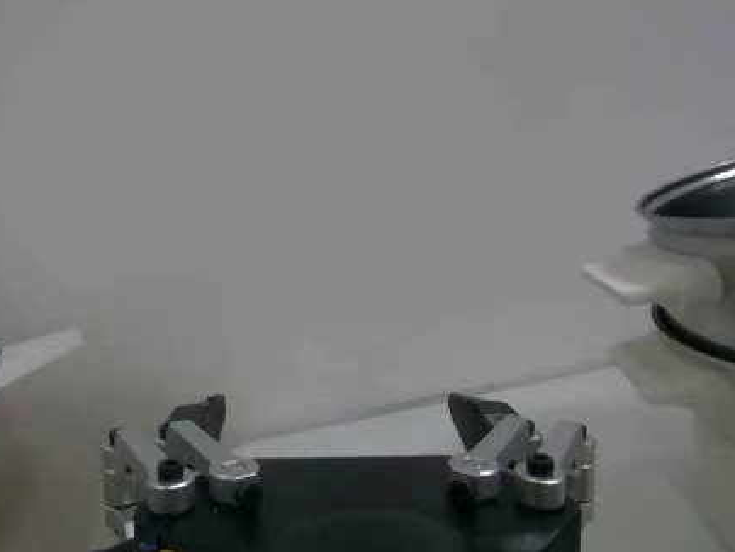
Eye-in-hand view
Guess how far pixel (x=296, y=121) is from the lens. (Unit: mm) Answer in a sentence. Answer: Measured from the camera, pixel (x=296, y=121) is 647 millimeters away.
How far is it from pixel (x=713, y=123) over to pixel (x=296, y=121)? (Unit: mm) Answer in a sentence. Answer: The real-world distance between pixel (x=713, y=123) and pixel (x=296, y=121) is approximately 447 millimeters.
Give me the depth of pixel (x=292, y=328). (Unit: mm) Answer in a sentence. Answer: From the look of it, pixel (x=292, y=328) is 693 millimeters from the camera.
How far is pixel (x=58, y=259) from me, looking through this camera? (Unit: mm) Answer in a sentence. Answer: The distance between the lens and pixel (x=58, y=259) is 694 millimeters.
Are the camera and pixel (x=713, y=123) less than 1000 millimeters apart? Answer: yes
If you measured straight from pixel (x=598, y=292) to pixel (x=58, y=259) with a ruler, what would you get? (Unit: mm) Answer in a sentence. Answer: The straight-line distance between pixel (x=598, y=292) and pixel (x=58, y=259) is 669 millimeters.
